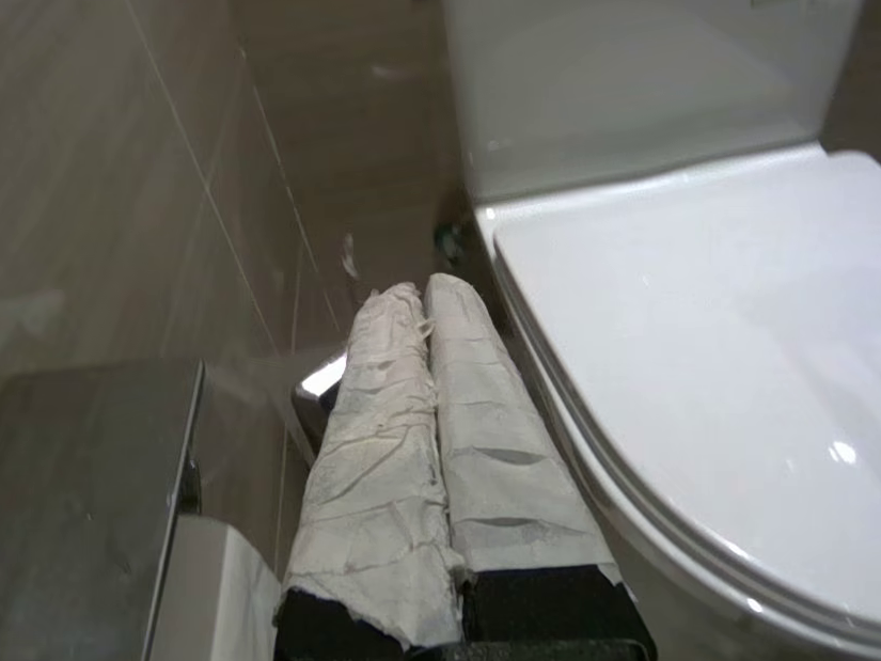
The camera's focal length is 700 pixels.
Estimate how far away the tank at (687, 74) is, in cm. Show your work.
Physical size ~ 39.5 cm
Opposite edges: (453, 74), (838, 74)
Size in the image = 838 - 453 = 385 px
Depth = focal length * physical size / size in the image = 700 * 39.5 / 385 = 71.8 cm
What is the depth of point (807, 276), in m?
0.598
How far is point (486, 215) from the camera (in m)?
0.784
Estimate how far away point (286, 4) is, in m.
1.008
